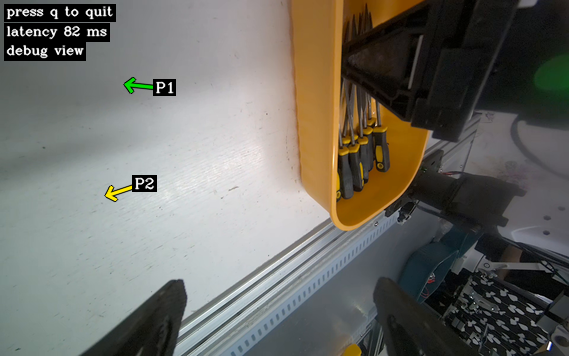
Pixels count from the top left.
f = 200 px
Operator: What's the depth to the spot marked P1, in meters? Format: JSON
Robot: {"estimate_m": 0.126}
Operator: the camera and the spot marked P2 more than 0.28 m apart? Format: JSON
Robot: {"estimate": false}
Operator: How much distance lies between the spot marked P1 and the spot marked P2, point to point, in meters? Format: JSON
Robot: {"estimate_m": 0.073}
